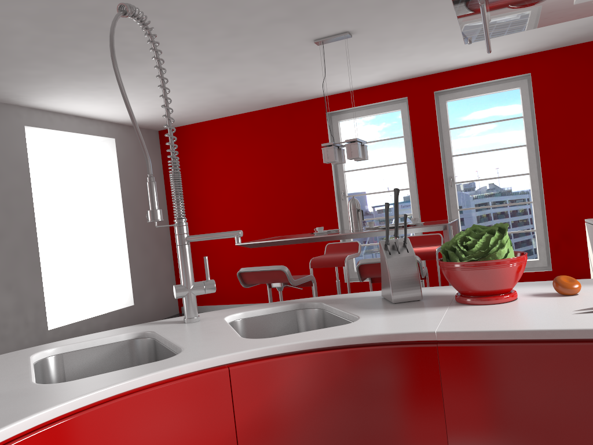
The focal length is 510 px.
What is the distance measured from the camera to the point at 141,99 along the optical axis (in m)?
5.49

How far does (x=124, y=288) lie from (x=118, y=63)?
3172 mm

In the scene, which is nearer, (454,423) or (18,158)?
(454,423)

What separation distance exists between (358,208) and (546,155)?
8.30 feet

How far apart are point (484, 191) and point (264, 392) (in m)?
5.17

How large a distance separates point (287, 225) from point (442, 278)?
2012 millimetres

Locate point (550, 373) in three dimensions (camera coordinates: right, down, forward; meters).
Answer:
(0.51, 0.30, 1.02)

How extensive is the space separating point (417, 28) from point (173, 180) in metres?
3.36

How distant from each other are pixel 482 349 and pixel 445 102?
5.23 metres

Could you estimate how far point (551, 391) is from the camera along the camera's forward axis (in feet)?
3.36

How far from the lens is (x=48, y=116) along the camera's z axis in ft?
18.1

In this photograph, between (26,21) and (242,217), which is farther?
(242,217)

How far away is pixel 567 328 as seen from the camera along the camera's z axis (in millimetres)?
1014

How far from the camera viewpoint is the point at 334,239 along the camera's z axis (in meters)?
3.97

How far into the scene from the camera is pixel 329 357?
3.78 feet

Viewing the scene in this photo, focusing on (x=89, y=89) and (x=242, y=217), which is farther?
(x=242, y=217)

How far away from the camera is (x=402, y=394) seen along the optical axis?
1.13 metres

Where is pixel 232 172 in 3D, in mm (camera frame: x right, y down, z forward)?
(-853, -668, 6845)

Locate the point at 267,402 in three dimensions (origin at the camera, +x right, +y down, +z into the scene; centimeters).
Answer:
(-6, 40, 113)

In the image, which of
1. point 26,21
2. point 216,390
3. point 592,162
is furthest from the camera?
point 592,162

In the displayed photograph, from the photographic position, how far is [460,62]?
5.46m

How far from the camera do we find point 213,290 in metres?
1.57

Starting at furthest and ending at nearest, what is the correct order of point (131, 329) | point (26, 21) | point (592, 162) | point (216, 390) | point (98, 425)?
point (592, 162)
point (26, 21)
point (131, 329)
point (216, 390)
point (98, 425)
